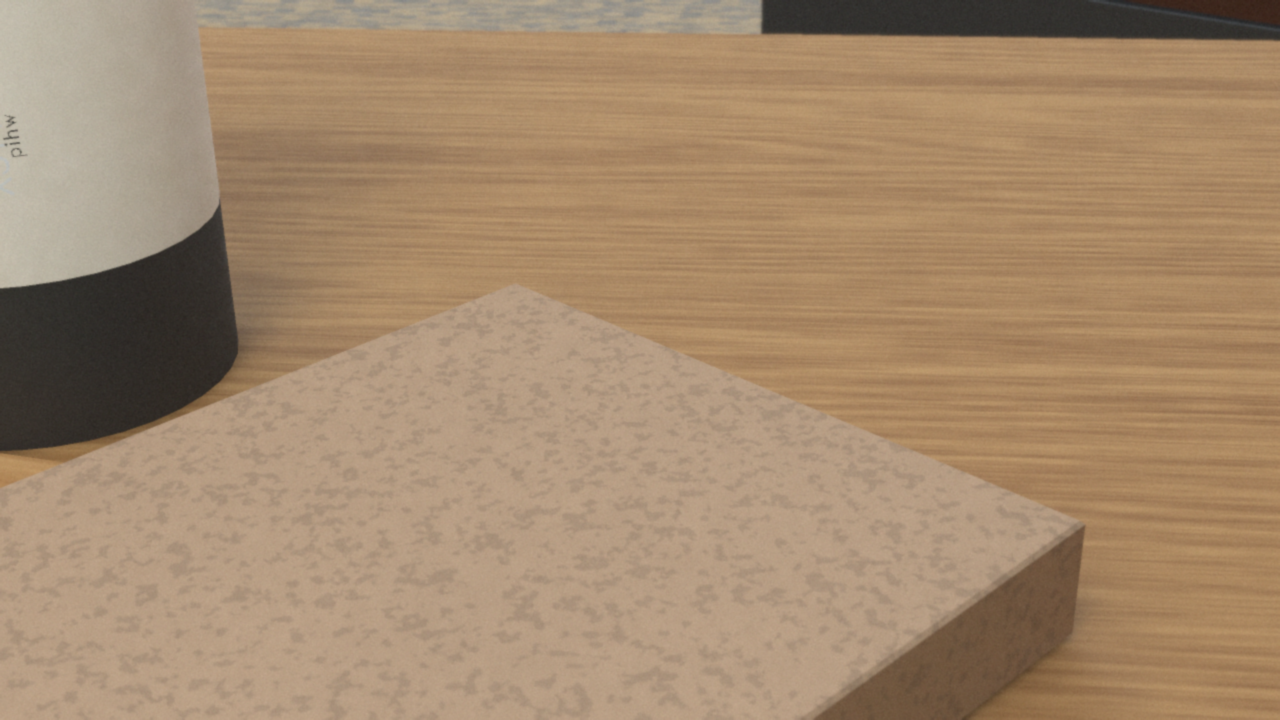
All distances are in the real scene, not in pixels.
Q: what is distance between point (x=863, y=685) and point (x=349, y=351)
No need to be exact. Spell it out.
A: fifteen centimetres
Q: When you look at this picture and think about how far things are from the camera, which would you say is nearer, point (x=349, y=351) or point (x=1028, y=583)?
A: point (x=1028, y=583)
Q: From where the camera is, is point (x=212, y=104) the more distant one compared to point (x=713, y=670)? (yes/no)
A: yes
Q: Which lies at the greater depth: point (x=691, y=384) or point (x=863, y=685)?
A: point (x=691, y=384)
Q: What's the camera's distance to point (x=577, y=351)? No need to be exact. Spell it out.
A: thirty-seven centimetres
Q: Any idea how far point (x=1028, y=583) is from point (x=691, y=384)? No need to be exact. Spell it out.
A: nine centimetres
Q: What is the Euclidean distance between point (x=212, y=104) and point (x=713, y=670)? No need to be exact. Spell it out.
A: forty centimetres
